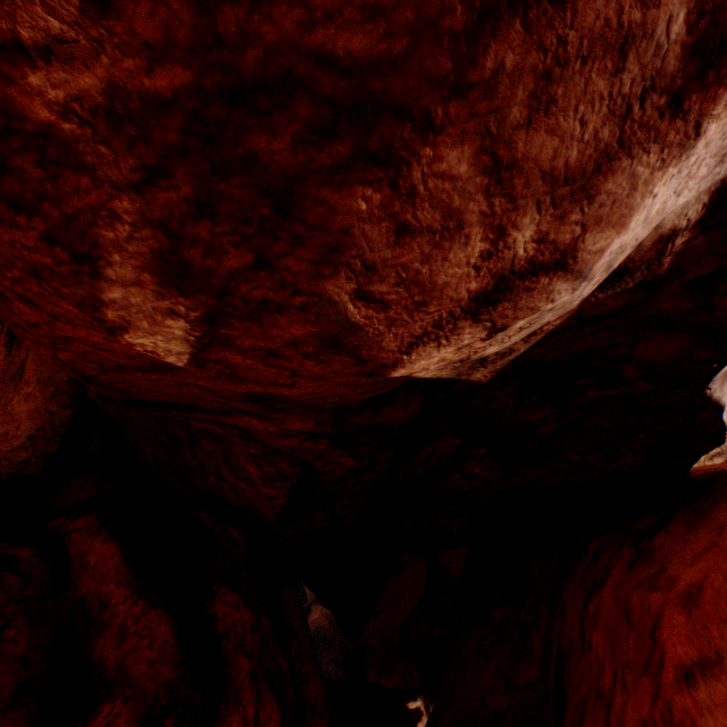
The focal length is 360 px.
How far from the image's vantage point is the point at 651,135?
78.1 inches

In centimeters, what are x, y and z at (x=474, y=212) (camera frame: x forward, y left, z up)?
(208, -63, 86)

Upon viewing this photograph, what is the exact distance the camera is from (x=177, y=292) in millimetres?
2312

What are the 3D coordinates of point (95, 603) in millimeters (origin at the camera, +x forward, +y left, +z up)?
(4438, 3266, -2933)

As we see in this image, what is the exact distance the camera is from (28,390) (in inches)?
239

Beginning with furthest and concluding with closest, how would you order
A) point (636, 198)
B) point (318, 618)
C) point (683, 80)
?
point (318, 618)
point (636, 198)
point (683, 80)

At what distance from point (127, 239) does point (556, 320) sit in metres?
3.57

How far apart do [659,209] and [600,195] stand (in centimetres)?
76

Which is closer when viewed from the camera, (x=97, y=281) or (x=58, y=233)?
(x=58, y=233)

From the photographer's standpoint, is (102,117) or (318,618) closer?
(102,117)

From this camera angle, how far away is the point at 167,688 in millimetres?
3818

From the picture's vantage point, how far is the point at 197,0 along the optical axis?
1448 millimetres

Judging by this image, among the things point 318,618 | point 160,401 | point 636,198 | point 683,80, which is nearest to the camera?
point 683,80

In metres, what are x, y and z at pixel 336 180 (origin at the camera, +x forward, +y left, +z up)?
(1.89, 0.14, 0.96)

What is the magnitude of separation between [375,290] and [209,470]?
14.1ft

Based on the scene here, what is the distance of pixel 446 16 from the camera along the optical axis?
4.90 feet

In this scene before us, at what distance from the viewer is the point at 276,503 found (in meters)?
5.04

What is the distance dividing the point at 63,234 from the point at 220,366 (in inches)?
53.2

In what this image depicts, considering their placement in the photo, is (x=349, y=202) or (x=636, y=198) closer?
(x=349, y=202)

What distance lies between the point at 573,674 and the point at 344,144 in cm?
591

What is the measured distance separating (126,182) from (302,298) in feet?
3.56

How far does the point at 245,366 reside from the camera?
3035 millimetres

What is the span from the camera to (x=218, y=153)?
182 centimetres
